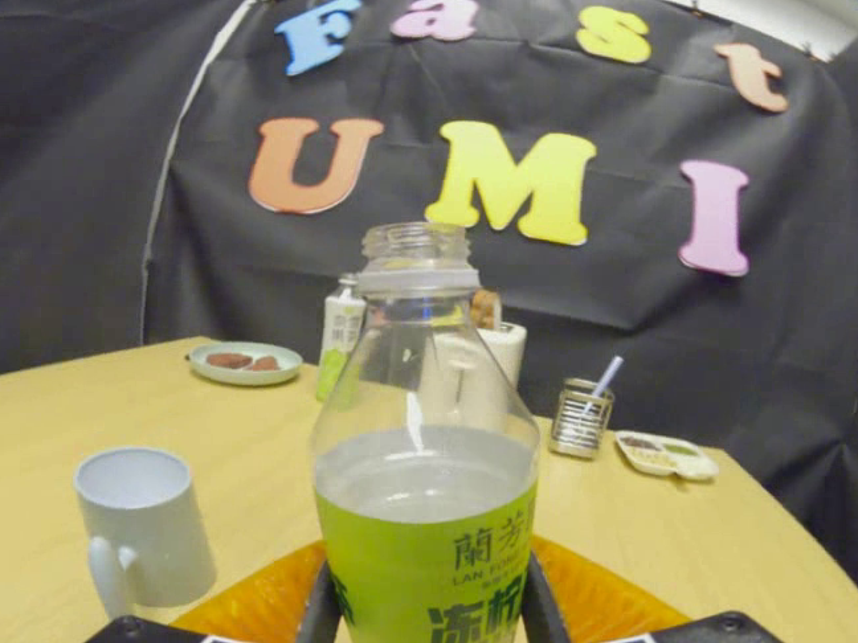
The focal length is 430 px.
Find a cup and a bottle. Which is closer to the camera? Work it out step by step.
Cup: pixel (148, 547), depth ≈ 17.5 cm
Bottle: pixel (425, 443), depth ≈ 9.9 cm
Depths: 9.9 < 17.5
Closer: bottle
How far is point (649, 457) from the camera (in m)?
0.531
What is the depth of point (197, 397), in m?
0.568
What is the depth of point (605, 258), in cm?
72.6
